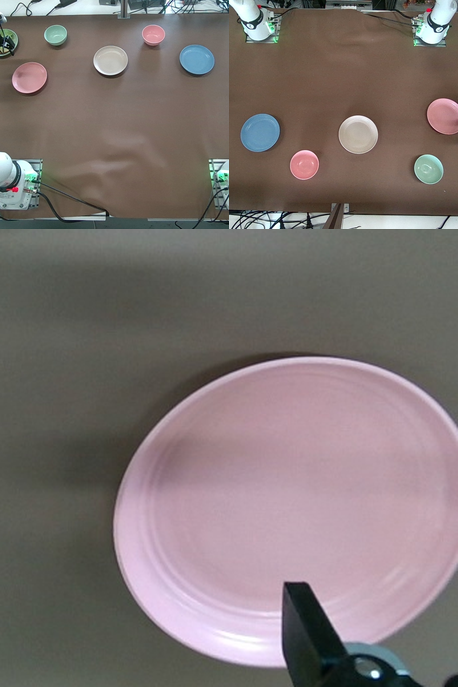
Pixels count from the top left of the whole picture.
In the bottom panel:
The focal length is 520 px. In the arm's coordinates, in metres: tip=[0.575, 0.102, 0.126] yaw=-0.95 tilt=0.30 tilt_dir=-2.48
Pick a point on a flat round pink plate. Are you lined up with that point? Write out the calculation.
Flat round pink plate: pixel (295, 506)
Spot straight below the gripper: (141, 422)
Gap right in the image: about 0.089 m
Gap up in the image: about -0.056 m
Image right, in the arm's axes = (cos(yaw), sin(yaw)) = (cos(-0.95), sin(-0.95)) = (0.582, -0.813)
Image up, in the arm's axes = (-sin(yaw), cos(yaw)) = (0.813, 0.582)
Move = gap right * image right + gap up * image up = 0.089 * (0.582, -0.813) + (-0.056) * (0.813, 0.582) = (0.006, -0.105) m
Goal = tip + move = (0.575, 0.102) + (0.006, -0.105) = (0.581, -0.003) m
Length of the move = sqrt(0.006^2 + (-0.105)^2) = 0.105 m
Lined up (within 0.02 m)? 0.105 >= 0.02, so no
